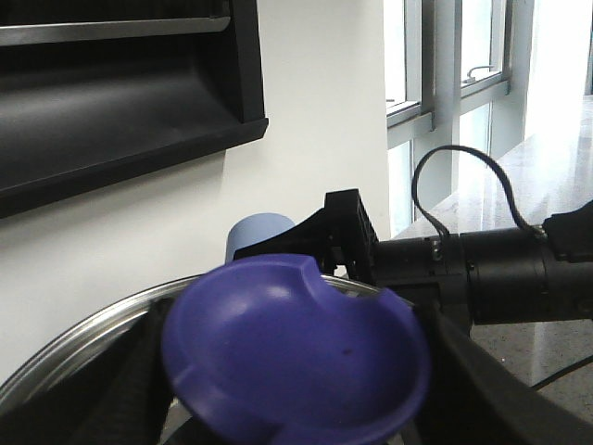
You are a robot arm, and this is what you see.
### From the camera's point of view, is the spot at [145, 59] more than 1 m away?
No.

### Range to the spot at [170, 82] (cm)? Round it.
I'd say 47 cm.

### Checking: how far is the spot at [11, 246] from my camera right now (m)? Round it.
About 0.41 m.

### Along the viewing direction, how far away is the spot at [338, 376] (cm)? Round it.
I'd say 9 cm.

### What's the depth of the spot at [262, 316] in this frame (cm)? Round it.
10 cm, roughly.

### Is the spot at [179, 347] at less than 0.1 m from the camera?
Yes.

